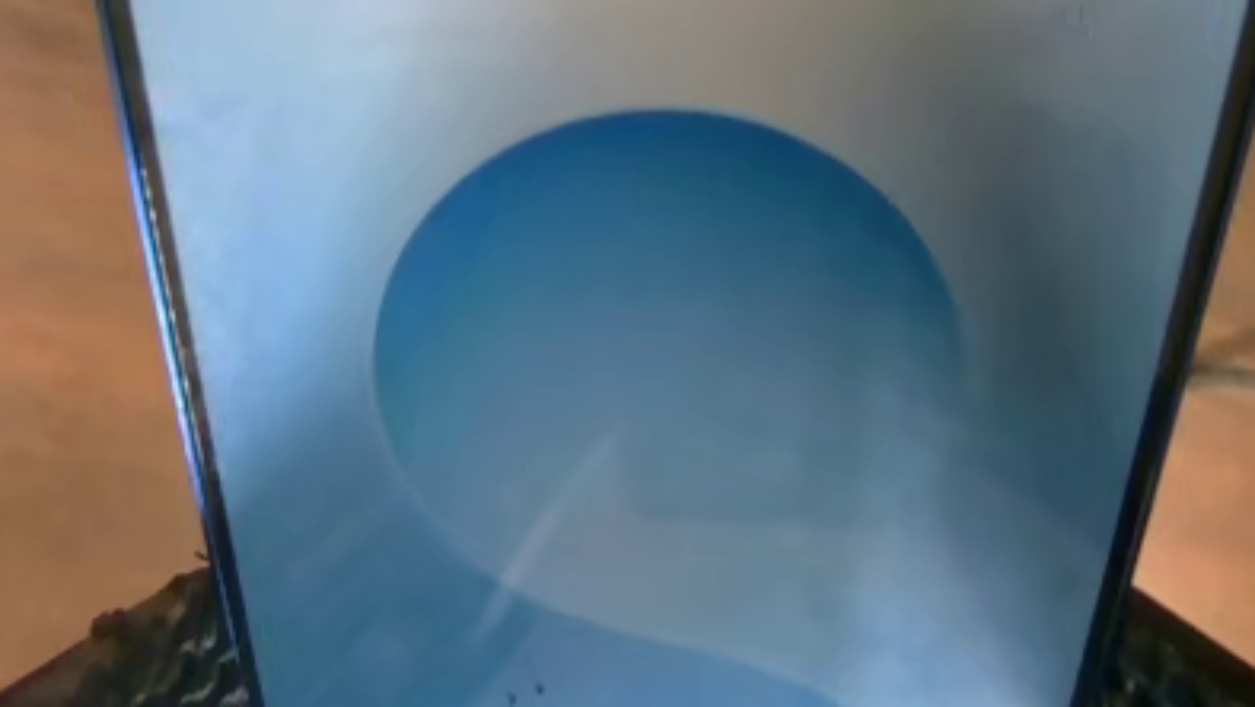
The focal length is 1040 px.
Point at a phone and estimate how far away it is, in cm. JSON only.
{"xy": [689, 27], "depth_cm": 7.0}
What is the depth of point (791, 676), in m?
0.091
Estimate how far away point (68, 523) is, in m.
0.276
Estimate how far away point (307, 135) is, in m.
0.074
